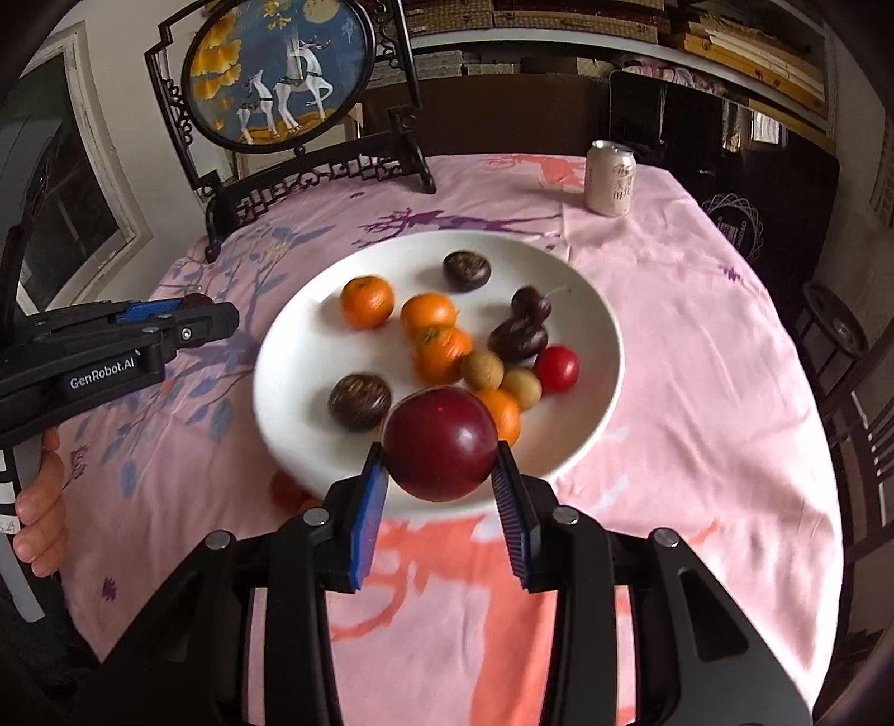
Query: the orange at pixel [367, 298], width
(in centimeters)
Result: Approx. 4.3 cm.
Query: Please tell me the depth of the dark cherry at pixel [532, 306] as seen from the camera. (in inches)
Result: Approx. 9.4 in.
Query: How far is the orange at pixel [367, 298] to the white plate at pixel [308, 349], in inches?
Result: Approx. 2.5 in.
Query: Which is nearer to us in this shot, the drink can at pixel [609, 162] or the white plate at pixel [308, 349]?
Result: The white plate.
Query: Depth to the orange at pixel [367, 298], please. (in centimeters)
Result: Approx. 25.3 cm.
